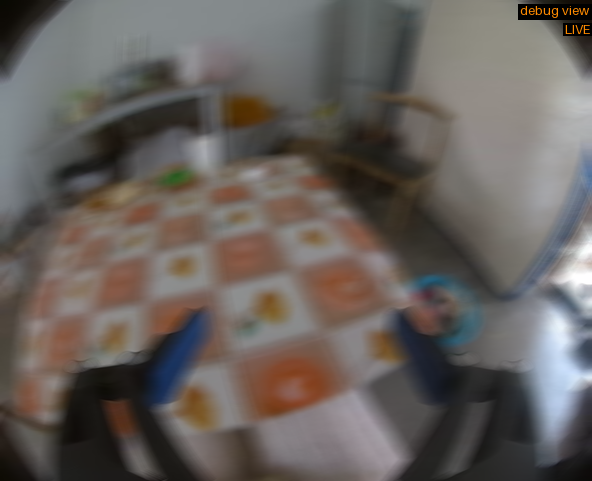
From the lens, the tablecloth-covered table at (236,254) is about 30.3 centimetres away.
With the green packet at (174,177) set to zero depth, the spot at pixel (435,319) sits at 7.4 centimetres.
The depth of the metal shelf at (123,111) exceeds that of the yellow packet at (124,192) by 19.0 centimetres.
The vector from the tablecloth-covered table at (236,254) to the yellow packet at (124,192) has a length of 38.2 centimetres.
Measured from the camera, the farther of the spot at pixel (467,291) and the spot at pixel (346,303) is the spot at pixel (467,291).
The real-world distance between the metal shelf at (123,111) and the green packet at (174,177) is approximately 64.2 centimetres.
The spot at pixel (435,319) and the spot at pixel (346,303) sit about 44.0 centimetres from each other.
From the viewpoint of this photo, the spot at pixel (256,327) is 21.7 centimetres away.
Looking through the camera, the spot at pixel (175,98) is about 66.7 centimetres away.
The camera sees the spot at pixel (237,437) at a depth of 20.8 centimetres.
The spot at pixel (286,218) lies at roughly 37.3 centimetres from the camera.
